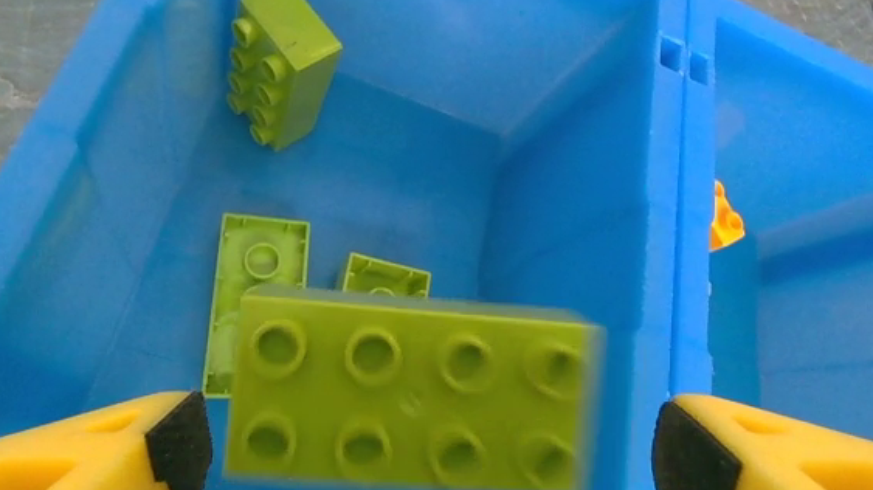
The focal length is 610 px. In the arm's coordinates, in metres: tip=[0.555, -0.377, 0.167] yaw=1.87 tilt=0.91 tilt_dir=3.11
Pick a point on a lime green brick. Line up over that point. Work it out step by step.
Lime green brick: pixel (410, 396)
Going straight down, the gripper lands at: (432, 424)
Error right in the image ≈ -0.004 m
Error up in the image ≈ 0.003 m
Image right, in the arm's axes = (cos(yaw), sin(yaw)) = (cos(1.87), sin(1.87)) = (-0.295, 0.956)
Image up, in the arm's axes = (-sin(yaw), cos(yaw)) = (-0.956, -0.295)
Move = error right · image right + error up · image up = -0.004 · (-0.295, 0.956) + 0.003 · (-0.956, -0.295) = (-0.002, -0.005) m
New position = tip + move = (0.555, -0.377) + (-0.002, -0.005) = (0.553, -0.382) m
Distance to move = √((-0.002)² + (-0.005)²) = 0.005 m
Lined up already (within 0.02 m)? 0.005 < 0.02, so yes
